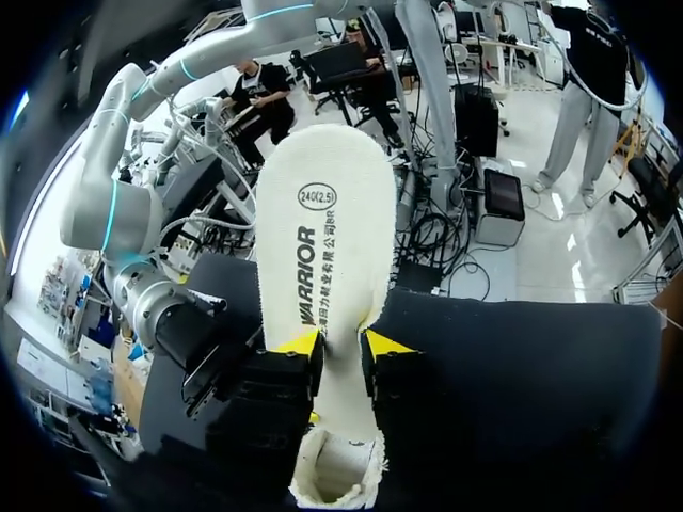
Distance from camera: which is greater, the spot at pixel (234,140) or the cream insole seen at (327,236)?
the spot at pixel (234,140)

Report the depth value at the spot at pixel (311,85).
281 centimetres

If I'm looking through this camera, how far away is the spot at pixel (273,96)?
163 centimetres

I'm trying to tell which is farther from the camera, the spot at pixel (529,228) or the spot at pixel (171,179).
the spot at pixel (171,179)

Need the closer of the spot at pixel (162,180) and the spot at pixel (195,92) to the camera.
the spot at pixel (162,180)

